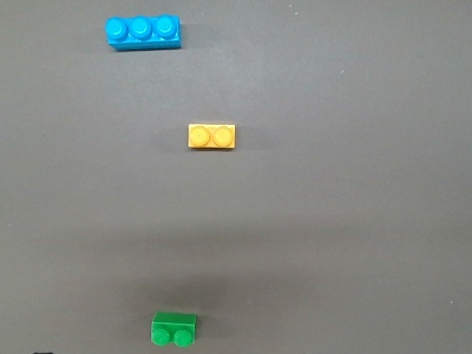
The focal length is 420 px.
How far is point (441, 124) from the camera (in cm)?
59.2
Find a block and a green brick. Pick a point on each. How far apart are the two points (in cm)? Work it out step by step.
Block: at (212, 136), depth ≈ 56.1 cm
Green brick: at (174, 327), depth ≈ 61.0 cm
Difference in the image plane ≈ 27.4 cm
Depth difference = 61.0 − 56.1 = 4.9 cm
Total distance = √(difference in the image plane² + depth difference²) = √(27.4² + 4.9²) = 27.8 cm
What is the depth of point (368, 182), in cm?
60.8
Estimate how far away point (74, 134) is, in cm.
60.6
